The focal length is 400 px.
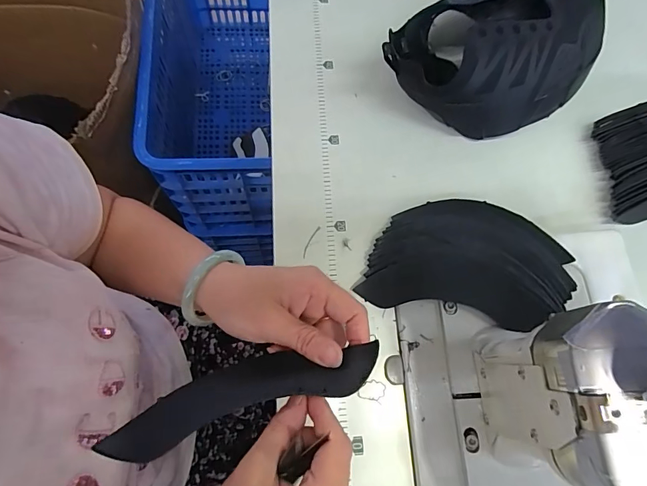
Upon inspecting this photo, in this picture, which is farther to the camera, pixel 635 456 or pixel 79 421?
pixel 79 421

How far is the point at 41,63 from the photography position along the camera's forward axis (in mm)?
1057

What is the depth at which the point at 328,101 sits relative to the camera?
449mm

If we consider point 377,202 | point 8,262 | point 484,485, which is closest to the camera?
point 8,262

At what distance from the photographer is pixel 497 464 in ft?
1.074

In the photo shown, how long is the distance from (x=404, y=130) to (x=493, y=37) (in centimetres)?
11.8

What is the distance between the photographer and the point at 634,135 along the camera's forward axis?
1.385 ft

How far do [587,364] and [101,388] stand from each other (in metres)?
0.285

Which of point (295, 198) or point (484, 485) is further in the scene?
point (295, 198)

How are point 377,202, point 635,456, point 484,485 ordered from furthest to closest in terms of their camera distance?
point 377,202, point 484,485, point 635,456

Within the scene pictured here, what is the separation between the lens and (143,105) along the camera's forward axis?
0.618 meters

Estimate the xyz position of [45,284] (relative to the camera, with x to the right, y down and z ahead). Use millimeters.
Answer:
(-170, 25, 245)

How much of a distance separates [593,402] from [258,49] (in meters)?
1.069

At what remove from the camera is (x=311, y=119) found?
17.41 inches

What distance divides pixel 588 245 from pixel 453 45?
284mm

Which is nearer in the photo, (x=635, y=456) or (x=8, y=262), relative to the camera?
(x=635, y=456)

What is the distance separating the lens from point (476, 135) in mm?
435

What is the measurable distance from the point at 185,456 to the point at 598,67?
25.76 inches

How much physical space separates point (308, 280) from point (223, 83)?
0.875 m

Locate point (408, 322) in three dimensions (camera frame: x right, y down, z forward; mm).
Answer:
(79, 73, 372)

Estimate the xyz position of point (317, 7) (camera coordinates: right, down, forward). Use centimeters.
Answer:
(-0.8, -28.9, 49.3)

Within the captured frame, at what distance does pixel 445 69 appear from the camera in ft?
1.242

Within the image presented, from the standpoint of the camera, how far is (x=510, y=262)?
35.6 cm
